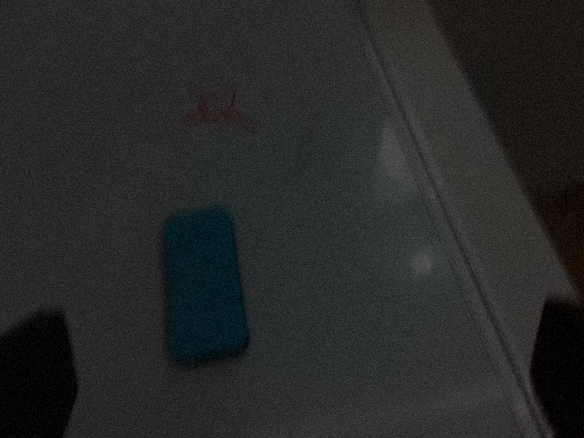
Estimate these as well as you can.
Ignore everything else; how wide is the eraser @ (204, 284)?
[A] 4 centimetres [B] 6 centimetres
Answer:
B
